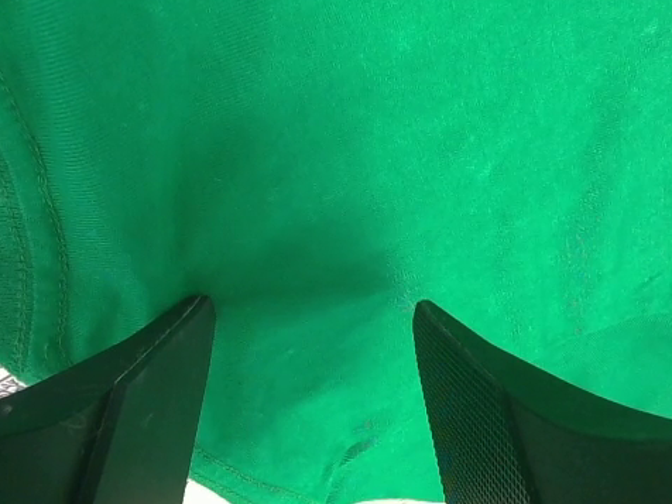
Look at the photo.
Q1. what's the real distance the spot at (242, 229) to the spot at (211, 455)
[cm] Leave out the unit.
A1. 8.6

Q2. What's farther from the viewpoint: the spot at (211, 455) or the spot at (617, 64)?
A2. spot at (211, 455)

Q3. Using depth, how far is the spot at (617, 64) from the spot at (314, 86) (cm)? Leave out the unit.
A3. 7.7

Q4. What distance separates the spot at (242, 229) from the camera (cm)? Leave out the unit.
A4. 13.4

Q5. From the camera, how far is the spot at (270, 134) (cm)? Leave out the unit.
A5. 12.1

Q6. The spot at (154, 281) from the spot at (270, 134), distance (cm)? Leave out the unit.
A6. 4.8

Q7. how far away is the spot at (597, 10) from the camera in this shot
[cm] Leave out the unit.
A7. 12.4

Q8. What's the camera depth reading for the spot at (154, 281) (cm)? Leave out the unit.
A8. 13.7

